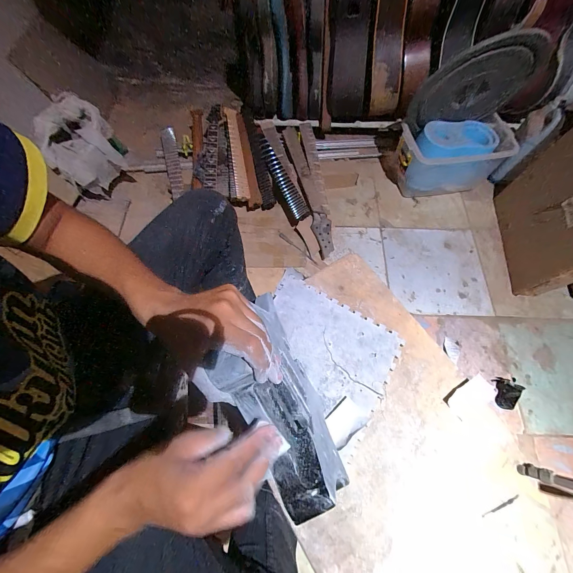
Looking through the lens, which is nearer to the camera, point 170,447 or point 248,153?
point 170,447

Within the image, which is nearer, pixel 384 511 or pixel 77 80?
pixel 384 511

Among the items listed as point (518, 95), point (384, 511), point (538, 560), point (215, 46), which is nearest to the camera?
point (384, 511)

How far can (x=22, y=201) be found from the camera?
300 mm

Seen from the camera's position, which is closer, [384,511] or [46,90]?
[384,511]

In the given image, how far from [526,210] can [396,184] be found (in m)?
0.501

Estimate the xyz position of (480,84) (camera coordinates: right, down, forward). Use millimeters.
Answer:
(674, -703, 935)

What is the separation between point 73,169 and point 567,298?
193.2 centimetres

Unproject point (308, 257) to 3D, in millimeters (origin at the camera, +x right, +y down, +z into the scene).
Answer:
(90, -119, 1114)

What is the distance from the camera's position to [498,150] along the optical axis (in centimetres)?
105.3

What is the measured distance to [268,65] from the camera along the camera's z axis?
120.3 cm

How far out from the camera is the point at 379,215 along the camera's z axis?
121.0 centimetres

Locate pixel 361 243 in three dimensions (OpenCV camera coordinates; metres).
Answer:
(0.326, -0.188, 1.165)

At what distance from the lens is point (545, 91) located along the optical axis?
111.3 centimetres

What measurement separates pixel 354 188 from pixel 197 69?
109.7 cm

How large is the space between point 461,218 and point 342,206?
0.507m

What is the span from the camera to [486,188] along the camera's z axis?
1.185m

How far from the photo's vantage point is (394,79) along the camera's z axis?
3.509ft

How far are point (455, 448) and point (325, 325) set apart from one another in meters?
0.342

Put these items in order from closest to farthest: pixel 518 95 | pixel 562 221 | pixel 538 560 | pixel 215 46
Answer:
pixel 538 560, pixel 562 221, pixel 518 95, pixel 215 46

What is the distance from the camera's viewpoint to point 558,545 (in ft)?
2.542

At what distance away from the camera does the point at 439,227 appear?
1.200 metres

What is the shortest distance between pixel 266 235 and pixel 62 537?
102.9 centimetres
